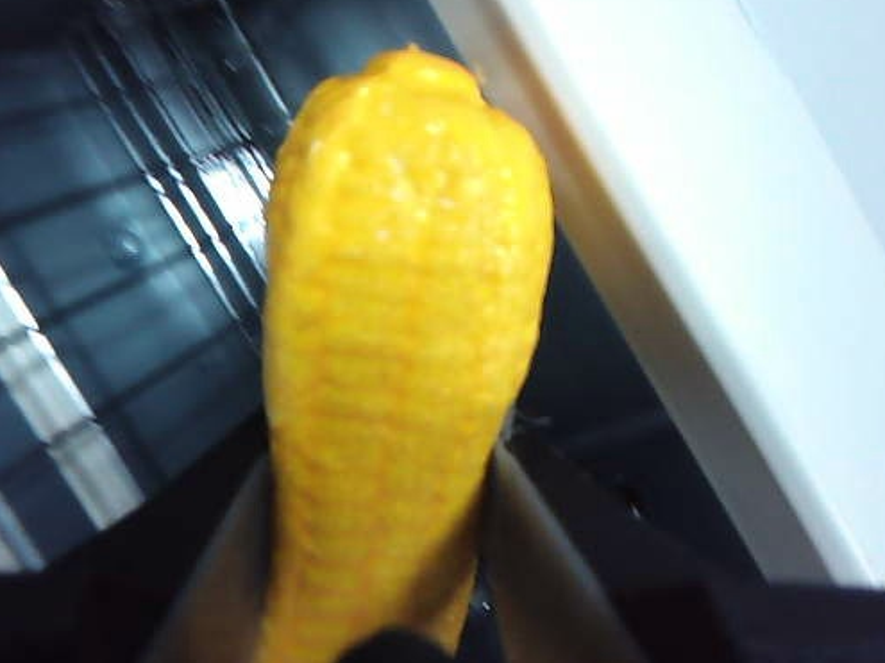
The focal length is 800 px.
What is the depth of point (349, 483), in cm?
10.2
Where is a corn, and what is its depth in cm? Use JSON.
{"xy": [410, 202], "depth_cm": 9.3}
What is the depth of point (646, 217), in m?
0.115
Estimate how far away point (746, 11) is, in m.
0.279
